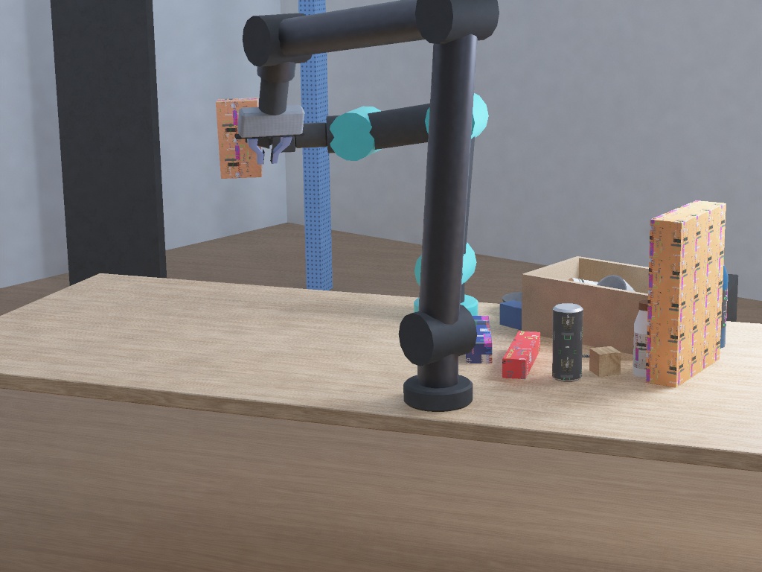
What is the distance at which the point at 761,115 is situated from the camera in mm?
5425

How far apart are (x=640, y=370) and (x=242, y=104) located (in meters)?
1.024

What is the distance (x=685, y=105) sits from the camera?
562.1cm

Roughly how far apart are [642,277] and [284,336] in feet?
2.399

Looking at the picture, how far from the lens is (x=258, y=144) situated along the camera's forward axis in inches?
123.00

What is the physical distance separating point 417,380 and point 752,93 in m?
3.275

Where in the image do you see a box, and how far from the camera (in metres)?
(684, 292), 2.595 metres

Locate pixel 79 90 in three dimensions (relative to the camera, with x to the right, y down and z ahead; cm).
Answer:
(-115.6, -74.8, 568.2)

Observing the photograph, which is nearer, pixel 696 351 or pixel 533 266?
pixel 696 351

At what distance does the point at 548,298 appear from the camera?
2.921 meters

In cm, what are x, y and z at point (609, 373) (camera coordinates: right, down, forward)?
(41.5, 15.9, 269.0)

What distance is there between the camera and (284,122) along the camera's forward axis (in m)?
2.789

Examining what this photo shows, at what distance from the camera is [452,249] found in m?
2.455

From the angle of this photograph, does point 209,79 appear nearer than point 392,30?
No

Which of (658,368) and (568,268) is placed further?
(568,268)

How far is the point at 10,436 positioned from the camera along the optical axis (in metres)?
4.233

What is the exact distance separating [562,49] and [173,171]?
181.4 centimetres

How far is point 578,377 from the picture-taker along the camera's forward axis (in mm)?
2660

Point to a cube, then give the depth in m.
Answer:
[605,361], 2.681 m
